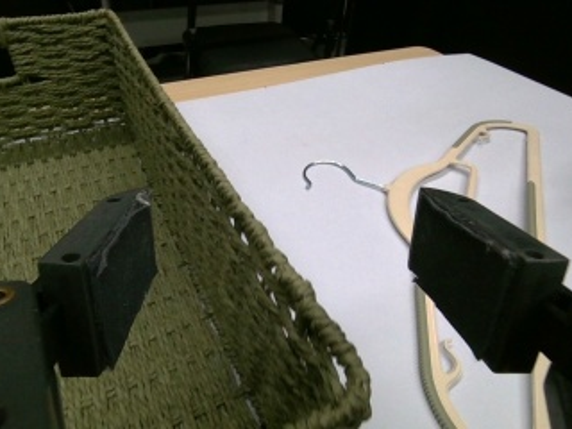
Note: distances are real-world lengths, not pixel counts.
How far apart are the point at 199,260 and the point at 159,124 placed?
90mm

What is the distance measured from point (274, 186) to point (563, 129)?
388 millimetres

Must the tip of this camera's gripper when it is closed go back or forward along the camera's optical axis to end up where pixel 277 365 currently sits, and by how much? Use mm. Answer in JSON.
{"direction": "forward", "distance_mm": 52}

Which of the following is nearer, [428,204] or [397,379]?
[428,204]

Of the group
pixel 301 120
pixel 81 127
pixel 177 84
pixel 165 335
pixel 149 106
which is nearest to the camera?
pixel 165 335

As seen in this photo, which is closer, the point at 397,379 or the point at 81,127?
the point at 397,379

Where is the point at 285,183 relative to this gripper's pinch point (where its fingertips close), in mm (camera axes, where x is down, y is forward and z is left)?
(-25, 261, -1)

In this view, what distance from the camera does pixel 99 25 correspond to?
1.112 ft

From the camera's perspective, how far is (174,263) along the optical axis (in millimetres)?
279

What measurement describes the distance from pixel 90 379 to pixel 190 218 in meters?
0.108

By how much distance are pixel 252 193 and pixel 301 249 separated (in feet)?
0.251

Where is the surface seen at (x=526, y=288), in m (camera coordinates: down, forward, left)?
(0.014, 0.074, -0.044)

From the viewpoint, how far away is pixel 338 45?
1.739 metres

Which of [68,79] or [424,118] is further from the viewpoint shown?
[424,118]

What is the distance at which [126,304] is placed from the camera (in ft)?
0.267

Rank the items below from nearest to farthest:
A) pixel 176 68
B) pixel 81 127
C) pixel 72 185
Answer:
pixel 72 185 < pixel 81 127 < pixel 176 68

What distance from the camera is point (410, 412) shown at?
0.226 meters

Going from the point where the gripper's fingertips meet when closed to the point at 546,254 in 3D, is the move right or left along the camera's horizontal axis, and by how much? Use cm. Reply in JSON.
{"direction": "right", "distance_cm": 5.1}

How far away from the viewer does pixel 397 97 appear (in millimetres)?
524

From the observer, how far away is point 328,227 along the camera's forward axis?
0.329m

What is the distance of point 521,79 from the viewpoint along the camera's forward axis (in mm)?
613

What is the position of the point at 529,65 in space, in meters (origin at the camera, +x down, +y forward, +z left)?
(-0.354, 0.955, -0.576)

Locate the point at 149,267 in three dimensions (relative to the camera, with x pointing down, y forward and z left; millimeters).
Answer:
(13, 95, 34)

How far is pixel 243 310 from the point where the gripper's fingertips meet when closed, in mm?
91

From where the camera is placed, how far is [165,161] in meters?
0.258

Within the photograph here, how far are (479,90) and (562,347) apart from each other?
0.581 meters

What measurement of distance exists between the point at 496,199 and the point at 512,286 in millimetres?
344
